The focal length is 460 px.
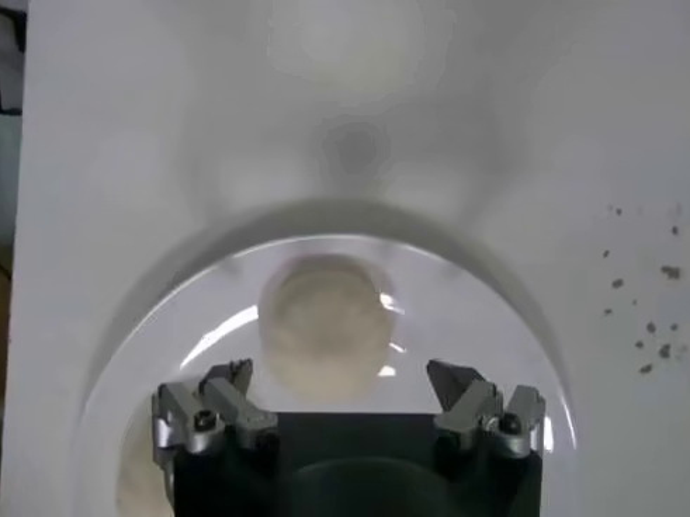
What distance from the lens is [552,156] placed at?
32.3cm

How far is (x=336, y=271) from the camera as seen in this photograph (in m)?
0.277

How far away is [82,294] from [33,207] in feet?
0.206

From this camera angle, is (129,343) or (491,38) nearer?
(129,343)

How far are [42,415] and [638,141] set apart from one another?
43.8 cm

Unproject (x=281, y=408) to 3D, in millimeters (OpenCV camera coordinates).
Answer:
(-41, 95, 289)

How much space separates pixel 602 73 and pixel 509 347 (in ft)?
0.662

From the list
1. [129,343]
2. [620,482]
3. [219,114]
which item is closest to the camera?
[129,343]

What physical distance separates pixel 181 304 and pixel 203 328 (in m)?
0.020

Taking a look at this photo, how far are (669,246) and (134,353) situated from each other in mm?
365

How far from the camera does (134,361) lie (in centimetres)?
26.3

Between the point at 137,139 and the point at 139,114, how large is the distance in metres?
0.016

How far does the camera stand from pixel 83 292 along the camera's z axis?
281 millimetres

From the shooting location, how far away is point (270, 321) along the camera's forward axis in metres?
0.273

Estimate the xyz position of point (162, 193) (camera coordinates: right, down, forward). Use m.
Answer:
(-0.117, -0.042, 0.287)

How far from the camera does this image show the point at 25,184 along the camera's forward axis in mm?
277

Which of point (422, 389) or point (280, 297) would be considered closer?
point (280, 297)

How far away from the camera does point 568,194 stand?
0.324m

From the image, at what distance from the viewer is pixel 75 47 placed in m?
0.280

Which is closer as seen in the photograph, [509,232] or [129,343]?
[129,343]

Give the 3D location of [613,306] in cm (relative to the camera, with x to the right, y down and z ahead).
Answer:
(18.6, 3.4, 32.8)

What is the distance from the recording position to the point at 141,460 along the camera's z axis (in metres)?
0.262

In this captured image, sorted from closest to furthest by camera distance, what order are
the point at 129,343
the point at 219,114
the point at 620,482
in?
the point at 129,343 < the point at 219,114 < the point at 620,482
